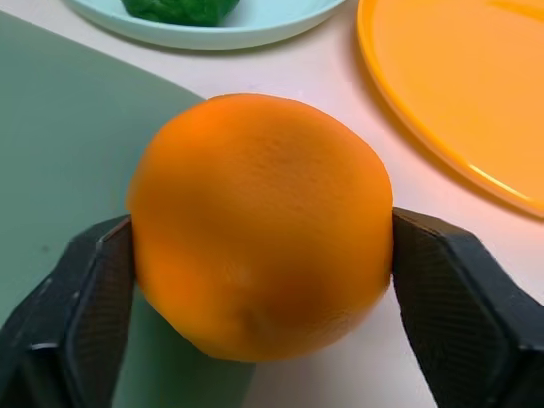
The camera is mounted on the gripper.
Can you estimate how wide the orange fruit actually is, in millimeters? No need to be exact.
59mm

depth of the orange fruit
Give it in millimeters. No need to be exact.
81mm

